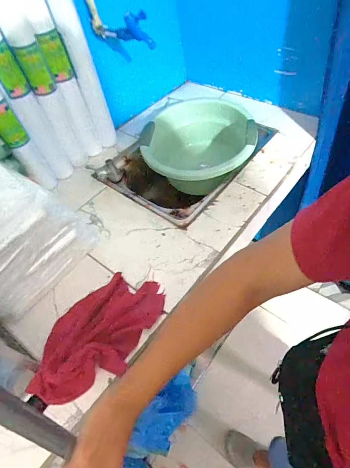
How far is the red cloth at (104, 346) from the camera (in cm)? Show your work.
Endpoints: (125, 280), (43, 405)
True size ≈ 28.9 cm
Apparent size = sqrt((125 - 43)^2 + (405 - 280)^2) = 149 px
Focal length ≈ 300 px
Distance from the camera = focal length * true size / apparent size = 300 * 28.9 / 149 = 58.2 cm
